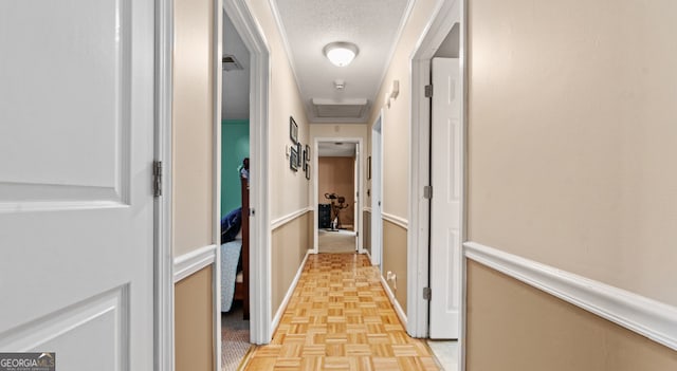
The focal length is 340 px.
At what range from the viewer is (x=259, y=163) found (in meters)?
2.16

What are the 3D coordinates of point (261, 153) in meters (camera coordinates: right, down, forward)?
(-0.50, -0.21, 2.17)

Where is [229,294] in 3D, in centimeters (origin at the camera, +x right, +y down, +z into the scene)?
(-85, 84, 259)

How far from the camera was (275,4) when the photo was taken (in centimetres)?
233

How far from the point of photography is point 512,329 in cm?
99

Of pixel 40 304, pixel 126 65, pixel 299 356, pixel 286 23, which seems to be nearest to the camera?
pixel 40 304

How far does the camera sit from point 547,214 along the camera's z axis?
83cm

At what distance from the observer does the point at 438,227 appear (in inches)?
88.7

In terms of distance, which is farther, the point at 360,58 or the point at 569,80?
the point at 360,58

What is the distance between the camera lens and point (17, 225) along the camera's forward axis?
1.63ft

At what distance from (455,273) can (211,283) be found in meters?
1.64

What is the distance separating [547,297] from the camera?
2.73 ft

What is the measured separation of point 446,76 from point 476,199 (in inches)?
52.0

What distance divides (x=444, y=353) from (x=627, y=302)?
171 cm

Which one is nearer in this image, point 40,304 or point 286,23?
point 40,304

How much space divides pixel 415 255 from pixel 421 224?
22cm

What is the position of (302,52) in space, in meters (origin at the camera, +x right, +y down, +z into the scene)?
(-0.34, -1.23, 3.10)

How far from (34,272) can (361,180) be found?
510 cm

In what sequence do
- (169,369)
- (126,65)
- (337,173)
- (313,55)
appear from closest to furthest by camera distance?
(126,65)
(169,369)
(313,55)
(337,173)

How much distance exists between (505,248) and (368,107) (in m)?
4.07

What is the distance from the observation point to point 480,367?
1200 millimetres

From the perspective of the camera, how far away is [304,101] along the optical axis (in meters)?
4.50

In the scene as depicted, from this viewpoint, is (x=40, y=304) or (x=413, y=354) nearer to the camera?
(x=40, y=304)
